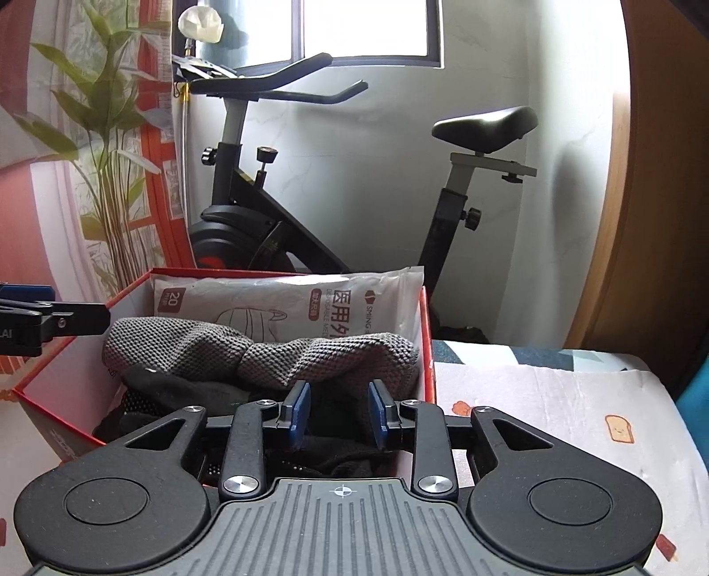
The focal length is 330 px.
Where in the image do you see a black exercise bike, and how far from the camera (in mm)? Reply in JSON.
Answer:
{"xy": [284, 220], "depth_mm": 822}

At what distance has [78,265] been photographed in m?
0.47

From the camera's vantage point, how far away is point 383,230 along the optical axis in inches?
41.18

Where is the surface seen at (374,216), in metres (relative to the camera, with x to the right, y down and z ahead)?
(0.107, -0.298, 1.033)

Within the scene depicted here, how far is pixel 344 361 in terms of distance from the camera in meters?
0.23

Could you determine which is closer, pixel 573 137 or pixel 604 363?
pixel 604 363

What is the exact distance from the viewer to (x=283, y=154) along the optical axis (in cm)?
101.2

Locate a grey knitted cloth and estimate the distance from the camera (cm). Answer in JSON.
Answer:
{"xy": [265, 354], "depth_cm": 25.0}

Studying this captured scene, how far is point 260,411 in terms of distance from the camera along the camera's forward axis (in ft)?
0.32

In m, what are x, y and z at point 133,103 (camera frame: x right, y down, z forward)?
(-0.431, -0.429, 0.485)

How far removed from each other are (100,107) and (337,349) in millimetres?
638

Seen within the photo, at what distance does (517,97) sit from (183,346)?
104.5 centimetres

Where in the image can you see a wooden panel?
(638, 221)

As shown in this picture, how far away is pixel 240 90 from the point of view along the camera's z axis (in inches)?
19.33

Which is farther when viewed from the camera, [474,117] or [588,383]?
[474,117]

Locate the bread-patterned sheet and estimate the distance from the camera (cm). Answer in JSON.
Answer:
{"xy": [553, 420], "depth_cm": 29.4}

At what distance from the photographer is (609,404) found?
29.7cm

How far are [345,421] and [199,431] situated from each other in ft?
0.55

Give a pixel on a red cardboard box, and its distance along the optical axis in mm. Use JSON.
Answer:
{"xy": [428, 349], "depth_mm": 218}

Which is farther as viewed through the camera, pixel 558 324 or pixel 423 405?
pixel 558 324

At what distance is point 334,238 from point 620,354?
36.13 inches

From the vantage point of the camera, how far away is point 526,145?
78.0 centimetres
